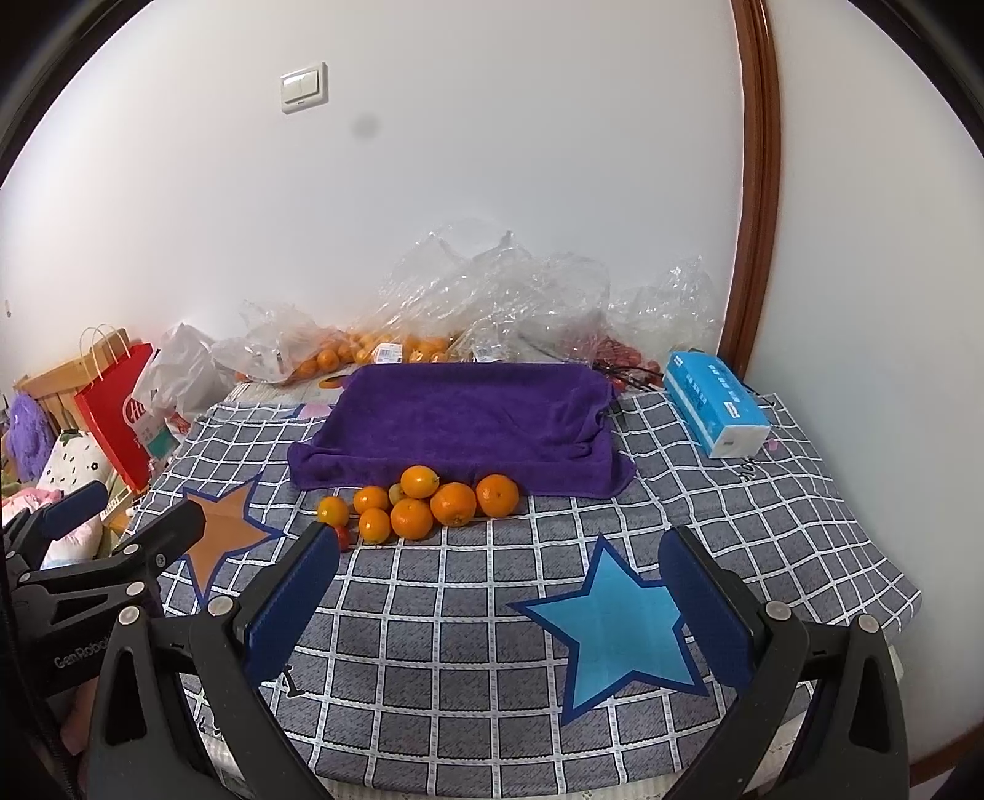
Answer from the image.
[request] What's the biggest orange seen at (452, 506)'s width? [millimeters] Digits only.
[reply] 43
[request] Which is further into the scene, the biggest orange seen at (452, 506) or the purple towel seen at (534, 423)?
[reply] purple towel
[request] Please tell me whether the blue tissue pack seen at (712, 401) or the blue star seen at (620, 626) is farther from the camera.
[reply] blue tissue pack
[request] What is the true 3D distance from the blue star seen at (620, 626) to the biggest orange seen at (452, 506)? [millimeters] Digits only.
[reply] 180
